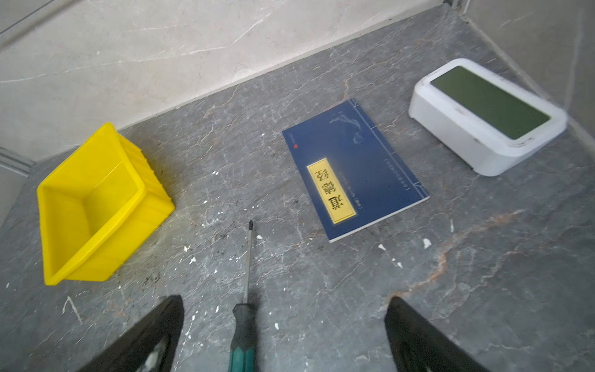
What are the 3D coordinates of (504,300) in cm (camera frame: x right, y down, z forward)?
(20.6, 10.2, 19.7)

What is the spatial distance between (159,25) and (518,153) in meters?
0.562

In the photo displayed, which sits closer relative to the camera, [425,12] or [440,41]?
[440,41]

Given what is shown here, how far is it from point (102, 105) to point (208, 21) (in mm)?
346

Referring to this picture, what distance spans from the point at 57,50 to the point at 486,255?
2.488 feet

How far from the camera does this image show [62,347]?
322 mm

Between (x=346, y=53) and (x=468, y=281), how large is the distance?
1.279 feet

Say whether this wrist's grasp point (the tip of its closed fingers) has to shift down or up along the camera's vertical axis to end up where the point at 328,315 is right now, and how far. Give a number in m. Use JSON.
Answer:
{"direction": "down", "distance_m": 0.087}

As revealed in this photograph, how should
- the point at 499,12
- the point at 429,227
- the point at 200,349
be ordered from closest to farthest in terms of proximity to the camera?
the point at 429,227 → the point at 200,349 → the point at 499,12

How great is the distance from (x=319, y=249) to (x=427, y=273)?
117 millimetres

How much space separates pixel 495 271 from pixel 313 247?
0.604ft

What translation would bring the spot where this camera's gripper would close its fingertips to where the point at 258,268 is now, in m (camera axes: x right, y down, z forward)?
(-0.036, 0.055, 0.185)

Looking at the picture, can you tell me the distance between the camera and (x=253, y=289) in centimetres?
27.1

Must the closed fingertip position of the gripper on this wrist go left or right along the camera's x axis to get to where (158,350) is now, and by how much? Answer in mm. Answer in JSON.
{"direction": "left", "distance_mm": 45}

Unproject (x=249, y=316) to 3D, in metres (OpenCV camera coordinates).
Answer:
(-0.044, 0.149, 0.252)

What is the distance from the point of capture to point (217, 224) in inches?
12.92

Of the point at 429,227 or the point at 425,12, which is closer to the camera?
the point at 429,227

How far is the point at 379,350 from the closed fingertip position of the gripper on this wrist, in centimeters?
18.2

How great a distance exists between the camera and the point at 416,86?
268mm

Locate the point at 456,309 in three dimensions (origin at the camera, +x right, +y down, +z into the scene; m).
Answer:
(0.167, 0.114, 0.204)

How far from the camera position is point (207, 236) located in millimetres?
326

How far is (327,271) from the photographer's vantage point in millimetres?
253

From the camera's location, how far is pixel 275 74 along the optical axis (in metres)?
0.447

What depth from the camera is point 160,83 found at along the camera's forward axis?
482 mm

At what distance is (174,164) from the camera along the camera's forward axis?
16.48 inches

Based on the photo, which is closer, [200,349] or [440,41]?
[200,349]

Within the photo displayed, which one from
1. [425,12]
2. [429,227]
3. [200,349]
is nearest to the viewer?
[429,227]
